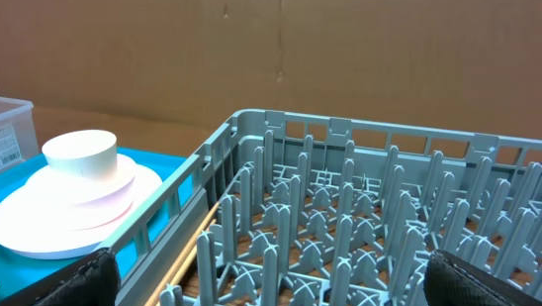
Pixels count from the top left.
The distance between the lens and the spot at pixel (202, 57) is 62.2 cm.
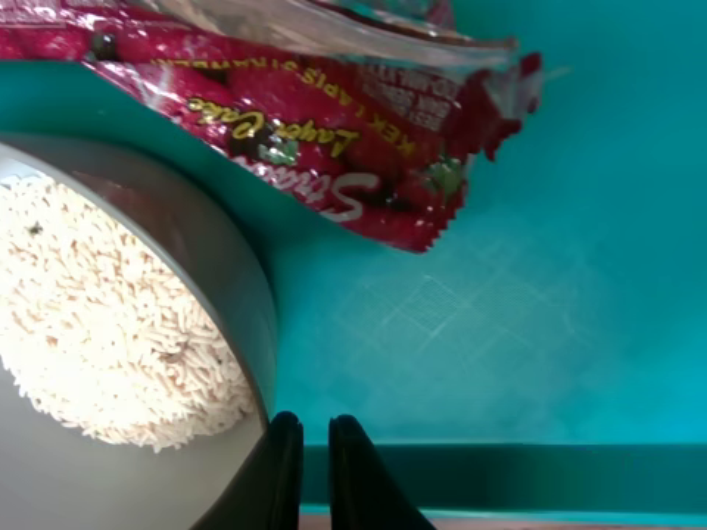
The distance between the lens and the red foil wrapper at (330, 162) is 9.9 cm.
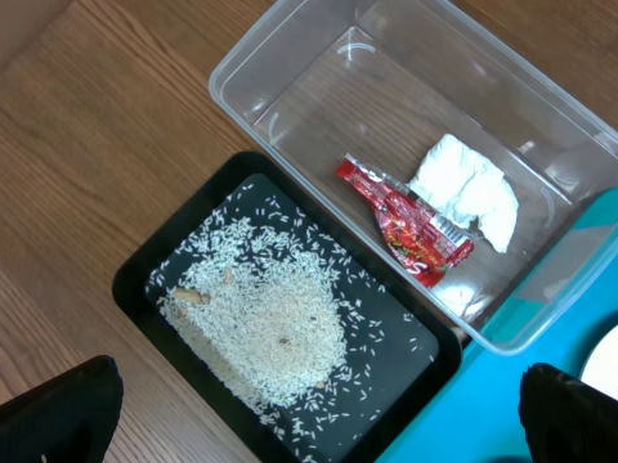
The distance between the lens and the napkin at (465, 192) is 36.4 cm.
